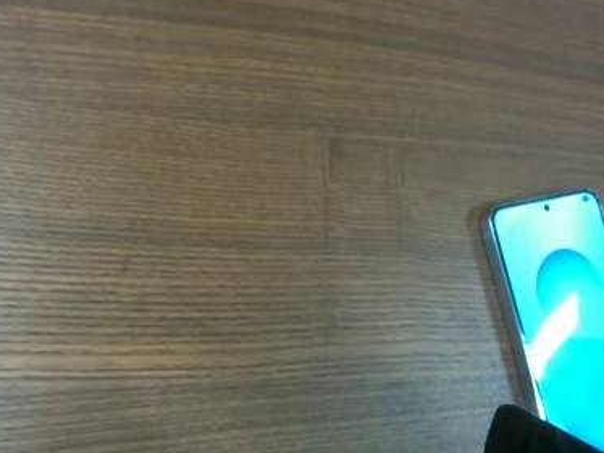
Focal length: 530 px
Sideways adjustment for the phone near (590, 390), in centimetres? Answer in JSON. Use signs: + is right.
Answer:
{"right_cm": 16.0}
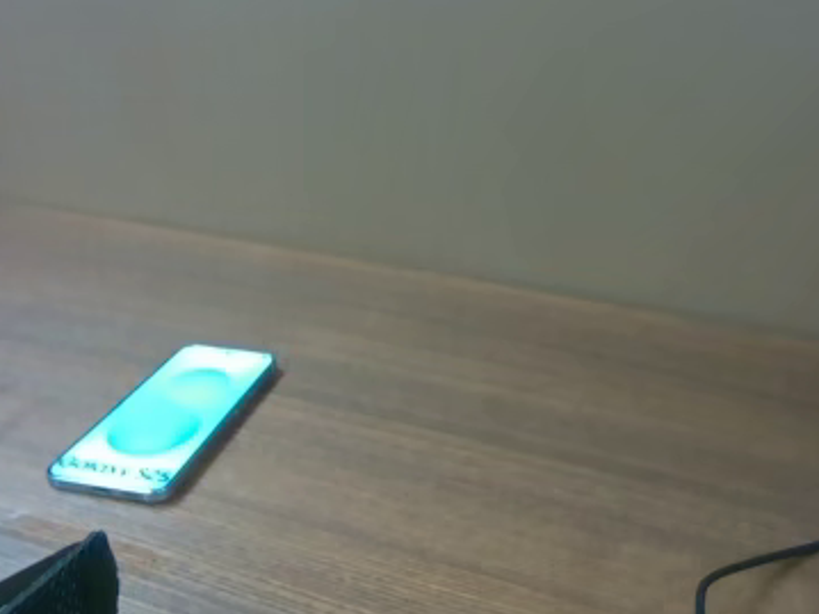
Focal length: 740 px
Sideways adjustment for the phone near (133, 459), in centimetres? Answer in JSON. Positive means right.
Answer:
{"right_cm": -18.1}
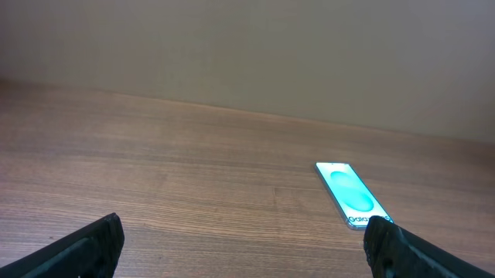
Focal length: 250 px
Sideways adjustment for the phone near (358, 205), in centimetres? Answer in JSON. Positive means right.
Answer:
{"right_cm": 16.5}
